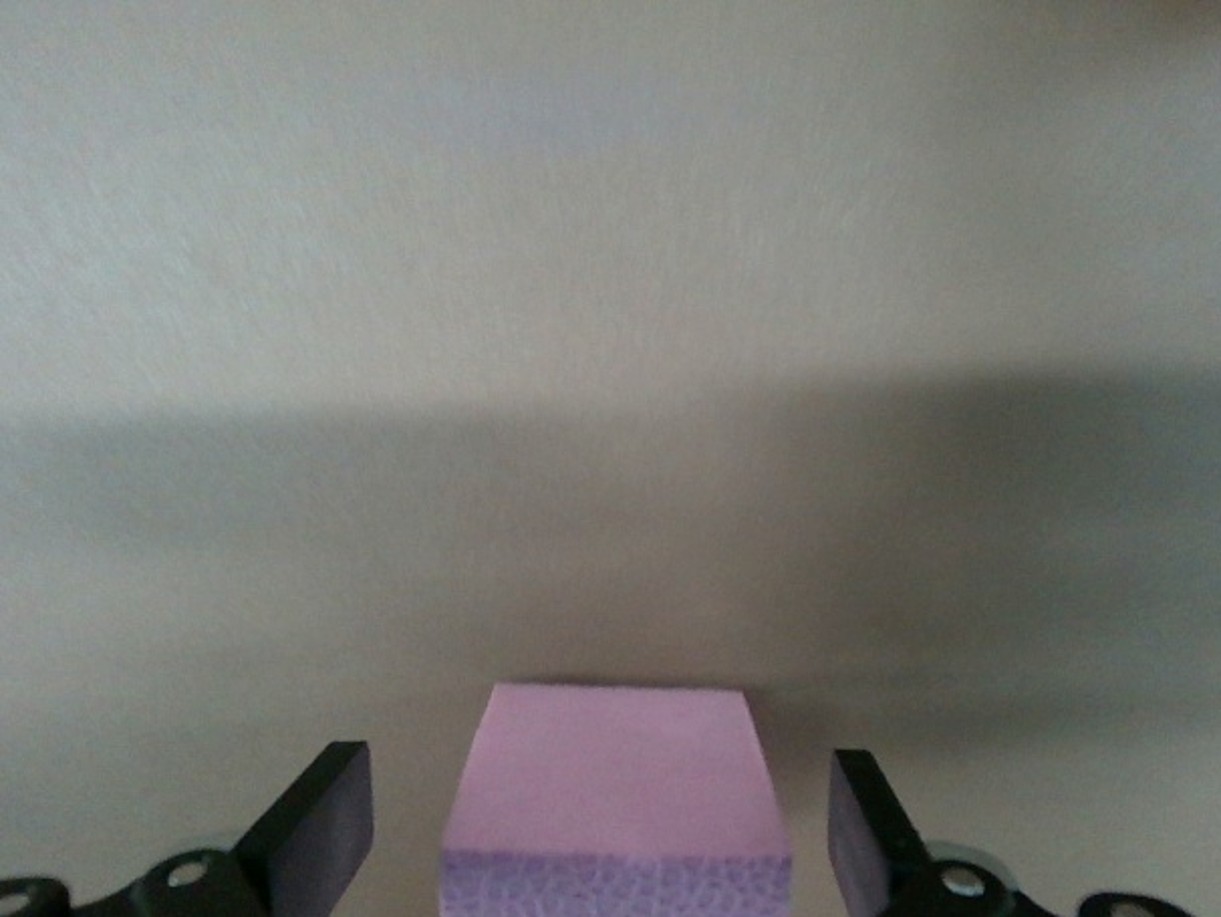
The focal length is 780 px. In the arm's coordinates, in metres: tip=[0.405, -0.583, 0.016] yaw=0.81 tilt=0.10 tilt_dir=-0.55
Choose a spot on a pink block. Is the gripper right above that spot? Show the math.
Pink block: pixel (613, 817)
Going straight down, the gripper lands at: (602, 787)
Gap right in the picture ≈ 0.004 m
Gap up in the picture ≈ 0.013 m (measured parallel to the ground, though from here the point appears below the landing spot)
Picture right, in the arm's axes = (cos(yaw), sin(yaw)) = (cos(0.81), sin(0.81)) = (0.689, 0.724)
Picture up, in the arm's axes = (-sin(yaw), cos(yaw)) = (-0.724, 0.689)
Move = gap right × picture right + gap up × picture up = 0.004 × (0.689, 0.724) + 0.013 × (-0.724, 0.689) = (-0.007, 0.012) m
Goal = tip + move = (0.405, -0.583) + (-0.007, 0.012) = (0.398, -0.571) m
Length of the move = √((-0.007)² + 0.012²) = 0.014 m
Lined up (within 0.02 m)? 0.014 < 0.02, so yes
